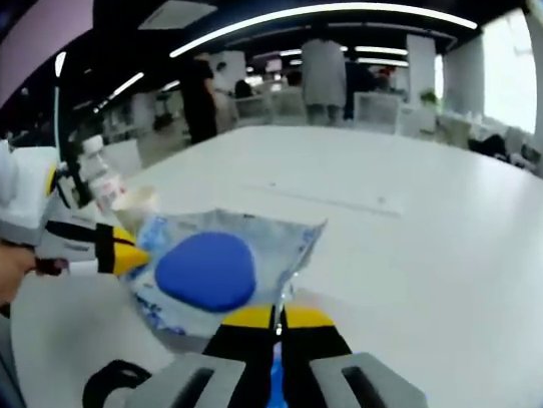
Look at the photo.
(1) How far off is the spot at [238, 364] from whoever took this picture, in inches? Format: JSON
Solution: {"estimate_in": 2}
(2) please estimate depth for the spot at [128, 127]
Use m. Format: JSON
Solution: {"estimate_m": 4.03}
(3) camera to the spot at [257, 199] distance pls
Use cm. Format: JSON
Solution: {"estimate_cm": 36}
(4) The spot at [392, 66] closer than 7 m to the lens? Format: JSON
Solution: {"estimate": true}
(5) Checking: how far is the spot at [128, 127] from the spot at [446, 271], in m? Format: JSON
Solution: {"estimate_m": 5.64}
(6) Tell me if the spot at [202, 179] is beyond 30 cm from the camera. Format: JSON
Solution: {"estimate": true}
